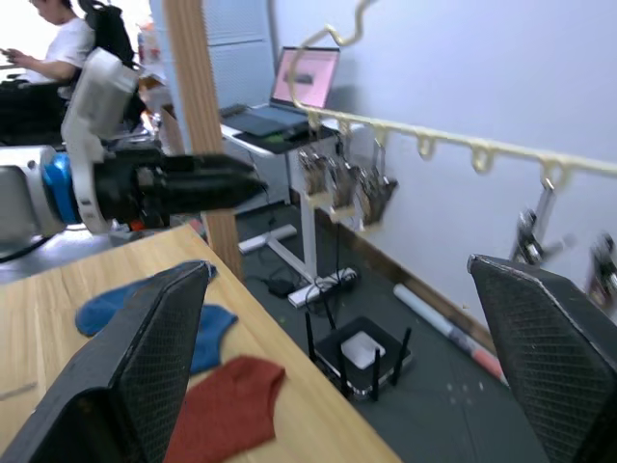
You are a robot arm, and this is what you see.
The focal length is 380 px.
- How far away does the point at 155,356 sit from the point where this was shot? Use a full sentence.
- The distance between the lens and the point at 155,356 is 0.070 metres.
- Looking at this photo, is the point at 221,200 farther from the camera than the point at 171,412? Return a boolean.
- true
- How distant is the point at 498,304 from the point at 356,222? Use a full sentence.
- The distance from the point at 356,222 to the point at 498,304 is 0.210 metres.
